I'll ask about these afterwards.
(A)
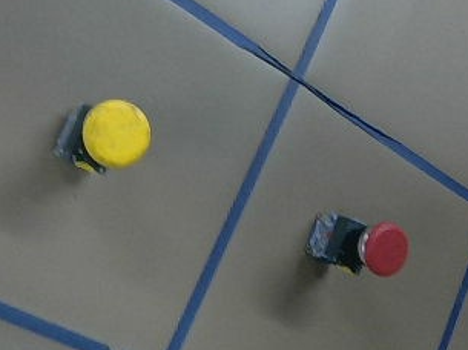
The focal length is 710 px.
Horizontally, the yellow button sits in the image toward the left.
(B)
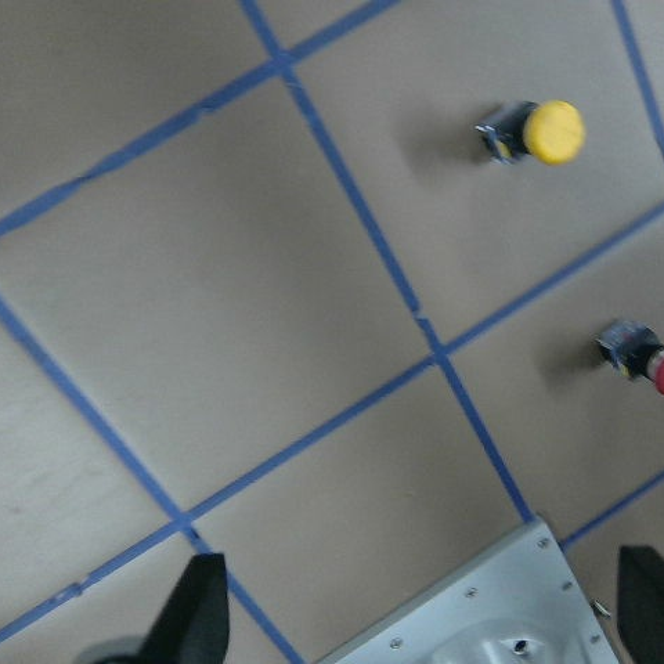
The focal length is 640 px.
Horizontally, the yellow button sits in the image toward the right.
